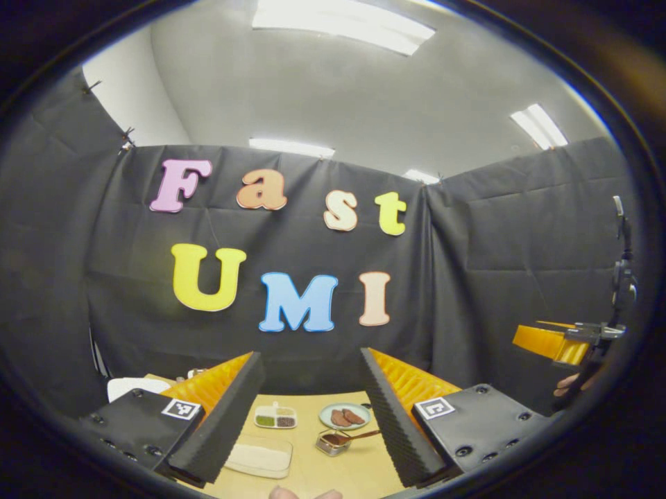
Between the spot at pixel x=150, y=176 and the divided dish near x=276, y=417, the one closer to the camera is the divided dish near x=276, y=417.
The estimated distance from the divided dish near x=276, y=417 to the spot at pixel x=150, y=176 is 1.50 meters.
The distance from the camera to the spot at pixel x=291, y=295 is 0.99 meters.
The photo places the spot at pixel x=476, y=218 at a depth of 0.89 meters.
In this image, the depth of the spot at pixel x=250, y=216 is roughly 1.00 meters.
